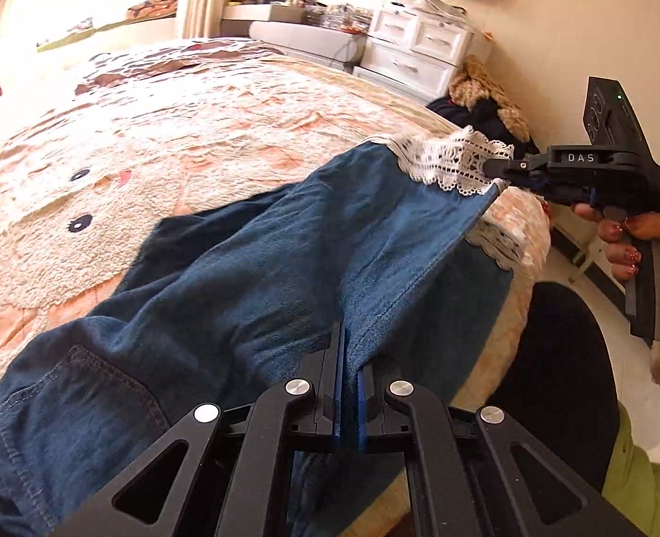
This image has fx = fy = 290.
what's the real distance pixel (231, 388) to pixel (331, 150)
About 30.9 centimetres.
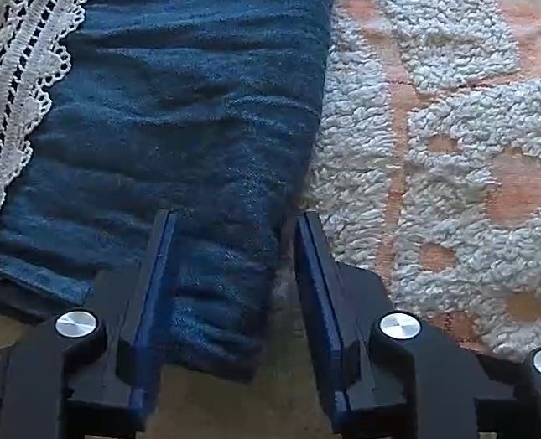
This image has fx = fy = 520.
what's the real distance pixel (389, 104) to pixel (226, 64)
About 5.0 centimetres.
